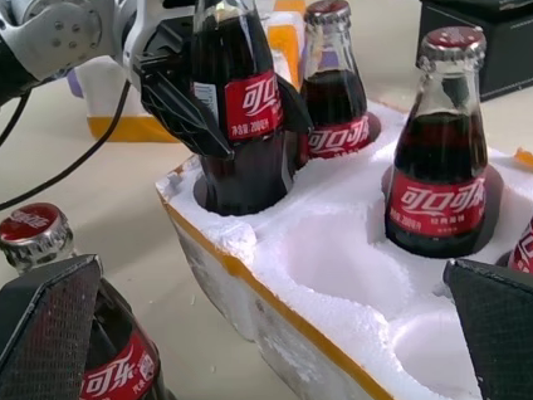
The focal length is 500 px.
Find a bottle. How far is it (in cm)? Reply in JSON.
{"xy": [438, 189], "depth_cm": 25.3}
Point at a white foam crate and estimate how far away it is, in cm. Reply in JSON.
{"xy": [342, 311], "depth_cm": 22.8}
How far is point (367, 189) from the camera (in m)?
0.298
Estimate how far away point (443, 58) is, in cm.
22.5
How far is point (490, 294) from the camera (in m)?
0.086
